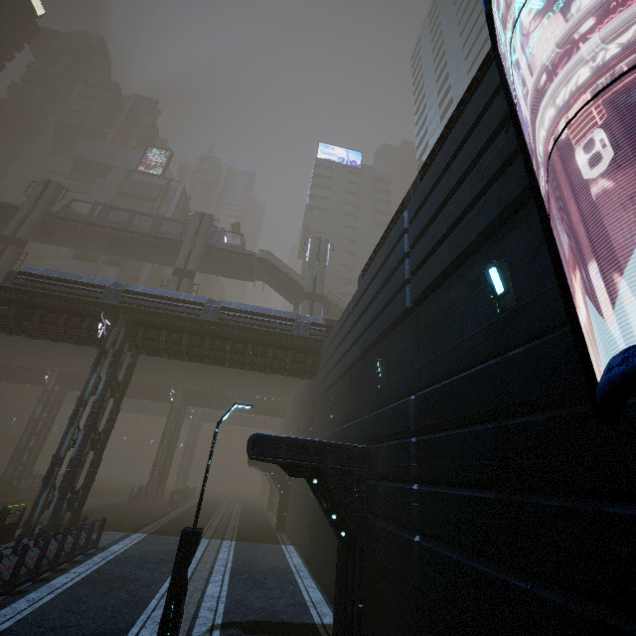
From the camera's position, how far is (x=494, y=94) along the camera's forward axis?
6.38 meters

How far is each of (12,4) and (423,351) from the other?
78.2 m

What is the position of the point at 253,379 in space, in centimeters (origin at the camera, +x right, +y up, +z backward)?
(-639, -610, -3172)

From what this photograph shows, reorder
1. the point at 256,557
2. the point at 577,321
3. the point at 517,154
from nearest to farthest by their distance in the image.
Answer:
the point at 577,321
the point at 517,154
the point at 256,557

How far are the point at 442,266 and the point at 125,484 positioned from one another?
196ft

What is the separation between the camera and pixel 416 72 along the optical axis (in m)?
58.3

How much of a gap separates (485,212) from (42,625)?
14029mm

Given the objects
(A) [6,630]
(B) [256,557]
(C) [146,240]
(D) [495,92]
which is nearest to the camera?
(D) [495,92]

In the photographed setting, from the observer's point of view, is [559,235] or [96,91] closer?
[559,235]

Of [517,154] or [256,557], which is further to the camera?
[256,557]

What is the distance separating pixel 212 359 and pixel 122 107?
89.1m

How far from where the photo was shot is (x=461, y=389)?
5695 mm

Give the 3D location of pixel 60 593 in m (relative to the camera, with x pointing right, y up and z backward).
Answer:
(-7.93, -8.48, -9.77)

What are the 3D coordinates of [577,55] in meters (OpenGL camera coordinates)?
(3.62, 3.66, -4.43)

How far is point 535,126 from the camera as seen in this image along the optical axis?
5047 mm

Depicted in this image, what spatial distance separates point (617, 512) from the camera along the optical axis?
301cm

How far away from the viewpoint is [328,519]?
882 centimetres

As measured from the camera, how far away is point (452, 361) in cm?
649

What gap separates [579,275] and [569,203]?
1107 mm

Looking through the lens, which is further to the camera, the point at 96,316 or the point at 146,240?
the point at 146,240

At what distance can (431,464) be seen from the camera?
6203 millimetres

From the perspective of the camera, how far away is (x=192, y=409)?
54.5 meters

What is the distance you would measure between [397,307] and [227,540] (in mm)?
18771
